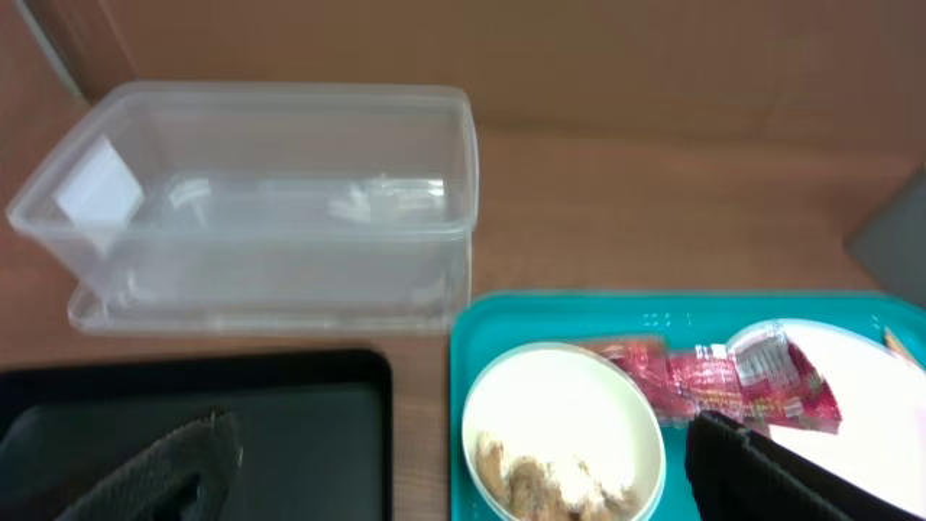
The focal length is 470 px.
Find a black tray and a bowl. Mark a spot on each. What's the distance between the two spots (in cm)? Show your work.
Black tray: at (307, 400), depth ≈ 33.6 cm
Bowl: at (547, 382), depth ≈ 32.0 cm
Offset across the image ≈ 17.0 cm
Depth offset = 33.6 - 32.0 = 1.6 cm
Total distance = √(offset across the image² + depth offset²) = √(17.0² + 1.6²) = 17.1 cm
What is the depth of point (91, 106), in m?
0.60
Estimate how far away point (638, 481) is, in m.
0.28
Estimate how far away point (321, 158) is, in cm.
46.9
